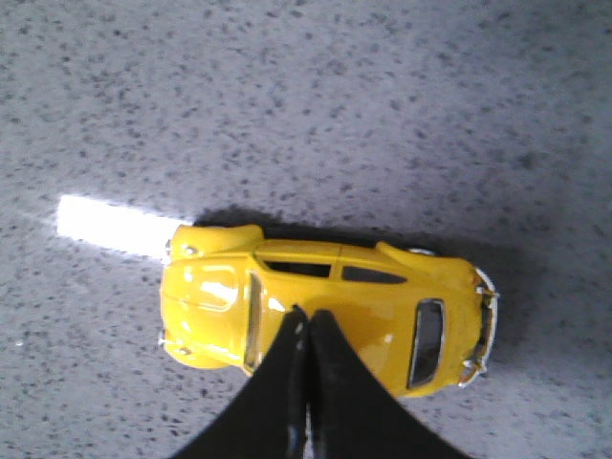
Which one's further back, pixel (439, 378) or pixel (333, 110)?
(a) pixel (439, 378)
(b) pixel (333, 110)
b
Is pixel (28, 313) further away from the camera than pixel (200, 321)?
(a) No
(b) Yes
b
For the log: distance between pixel (496, 98) and pixel (95, 418)?
(a) 410 mm
(b) 189 mm
(c) 888 mm
b
